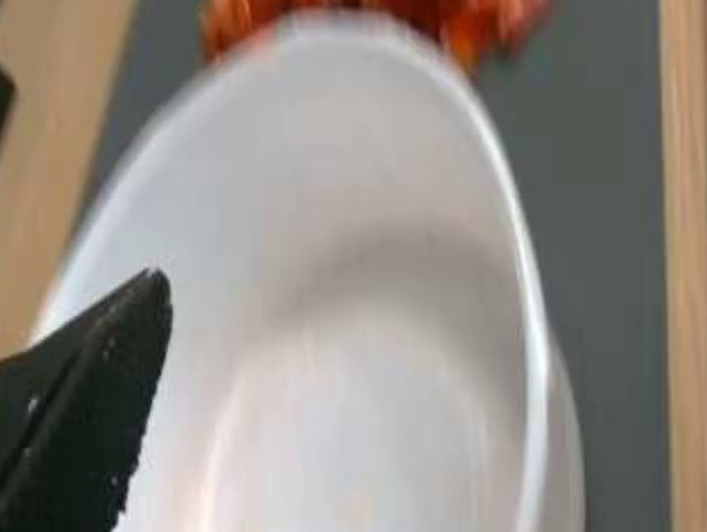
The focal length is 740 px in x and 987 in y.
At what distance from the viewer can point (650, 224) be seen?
1.047 feet

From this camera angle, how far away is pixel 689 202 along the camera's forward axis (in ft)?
1.022

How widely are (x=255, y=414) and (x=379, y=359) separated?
73mm

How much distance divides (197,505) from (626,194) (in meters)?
0.242

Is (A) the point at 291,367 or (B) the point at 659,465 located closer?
(B) the point at 659,465

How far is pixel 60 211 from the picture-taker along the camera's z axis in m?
0.631

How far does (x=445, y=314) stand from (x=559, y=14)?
150 millimetres

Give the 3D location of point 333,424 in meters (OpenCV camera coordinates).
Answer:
(-0.008, 0.058, 0.368)

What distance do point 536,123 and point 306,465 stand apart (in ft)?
0.577

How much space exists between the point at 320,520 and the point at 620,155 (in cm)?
19.4

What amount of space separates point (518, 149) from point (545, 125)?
17 millimetres

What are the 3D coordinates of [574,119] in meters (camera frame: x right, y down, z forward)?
(0.114, -0.057, 0.367)

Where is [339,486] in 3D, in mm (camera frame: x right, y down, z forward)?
(-5, 77, 354)

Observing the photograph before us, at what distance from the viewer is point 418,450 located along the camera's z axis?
33.9 cm

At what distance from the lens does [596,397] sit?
30.2 centimetres

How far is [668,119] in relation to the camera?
334mm

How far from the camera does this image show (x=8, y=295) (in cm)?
63.2

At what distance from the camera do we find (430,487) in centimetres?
32.8

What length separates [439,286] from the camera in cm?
34.1
